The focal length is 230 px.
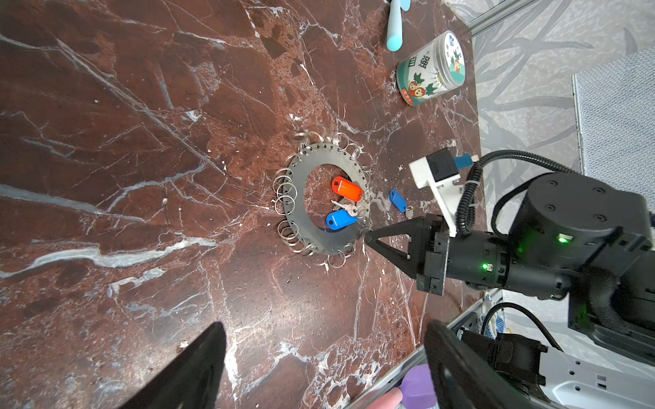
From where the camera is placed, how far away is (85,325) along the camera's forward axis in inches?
6.61

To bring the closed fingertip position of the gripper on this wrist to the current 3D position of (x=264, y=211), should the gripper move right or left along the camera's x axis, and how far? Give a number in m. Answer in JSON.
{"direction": "left", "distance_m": 0.068}

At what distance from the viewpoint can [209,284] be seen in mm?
219

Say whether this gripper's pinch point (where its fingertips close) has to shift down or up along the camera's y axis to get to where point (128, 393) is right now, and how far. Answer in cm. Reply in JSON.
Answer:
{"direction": "down", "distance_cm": 8.8}

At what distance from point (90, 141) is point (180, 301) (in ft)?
0.45

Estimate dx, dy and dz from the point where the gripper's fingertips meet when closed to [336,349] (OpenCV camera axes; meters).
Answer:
(0.014, 0.131, 0.212)

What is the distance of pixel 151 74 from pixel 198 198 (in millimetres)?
107

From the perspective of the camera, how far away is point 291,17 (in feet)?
0.96

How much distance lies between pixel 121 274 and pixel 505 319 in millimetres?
914

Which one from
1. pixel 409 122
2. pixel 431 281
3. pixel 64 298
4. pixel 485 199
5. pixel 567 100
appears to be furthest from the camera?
pixel 485 199

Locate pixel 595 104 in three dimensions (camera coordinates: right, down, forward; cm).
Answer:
(55.6, -19.2, 47.4)

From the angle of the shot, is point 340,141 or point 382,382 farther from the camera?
point 382,382

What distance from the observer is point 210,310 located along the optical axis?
0.22 meters

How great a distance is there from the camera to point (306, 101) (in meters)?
0.30

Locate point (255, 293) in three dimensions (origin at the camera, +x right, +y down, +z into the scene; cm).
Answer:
(-7.5, 9.0, 24.5)

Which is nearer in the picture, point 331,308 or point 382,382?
point 331,308

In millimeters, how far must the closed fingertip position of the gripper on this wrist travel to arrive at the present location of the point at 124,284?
182

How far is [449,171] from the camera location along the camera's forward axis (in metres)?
0.26

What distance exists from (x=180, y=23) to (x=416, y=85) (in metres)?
0.35

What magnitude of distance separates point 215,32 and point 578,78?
27.20 inches

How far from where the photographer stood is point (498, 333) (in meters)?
0.46

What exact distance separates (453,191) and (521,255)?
8.5cm

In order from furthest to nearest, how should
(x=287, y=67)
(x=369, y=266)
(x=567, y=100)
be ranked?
(x=567, y=100) → (x=369, y=266) → (x=287, y=67)

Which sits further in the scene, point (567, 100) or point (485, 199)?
point (485, 199)

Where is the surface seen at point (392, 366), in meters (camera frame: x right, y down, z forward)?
(0.107, 0.247, 0.373)

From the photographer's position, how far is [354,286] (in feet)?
1.09

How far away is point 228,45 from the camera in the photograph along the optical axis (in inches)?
9.51
